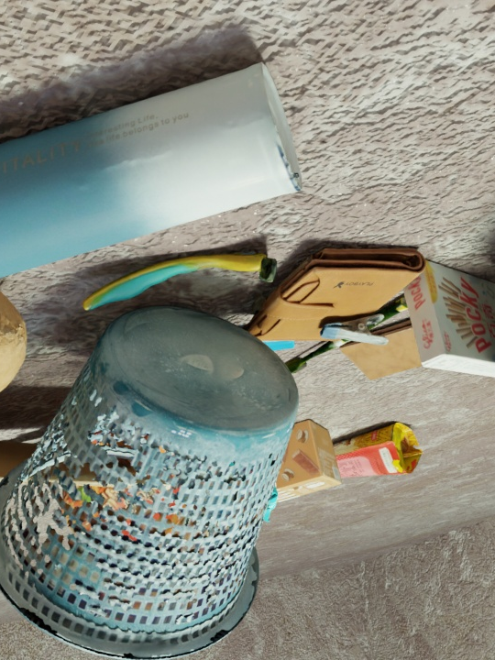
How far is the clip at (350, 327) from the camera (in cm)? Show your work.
Edge pixels: (321, 328), (383, 320)
Actual size across the view ≈ 5.1 cm
Size in pixels = √((383 - 321)² + (328 - 320)²) = 63 px
Focal length ≈ 840 px
Depth = focal length · actual size / size in pixels = 840 · 5.1 / 63 = 68.0 cm
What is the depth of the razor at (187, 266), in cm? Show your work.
Edge pixels: (87, 297), (276, 268)
Actual size across the view ≈ 13.2 cm
Size in pixels = √((276 - 87)² + (297 - 268)²) = 191 px
Depth = focal length · actual size / size in pixels = 840 · 13.2 / 191 = 58.1 cm
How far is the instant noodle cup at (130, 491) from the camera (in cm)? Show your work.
Edge pixels: (54, 467), (179, 490)
Actual size across the view ≈ 14.1 cm
Size in pixels = √((179 - 54)² + (490 - 467)²) = 127 px
Depth = focal length · actual size / size in pixels = 840 · 14.1 / 127 = 93.3 cm
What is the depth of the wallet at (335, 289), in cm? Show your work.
Edge pixels: (250, 333), (416, 249)
Actual size across the view ≈ 14.9 cm
Size in pixels = √((416 - 250)² + (333 - 249)²) = 186 px
Depth = focal length · actual size / size in pixels = 840 · 14.9 / 186 = 67.3 cm
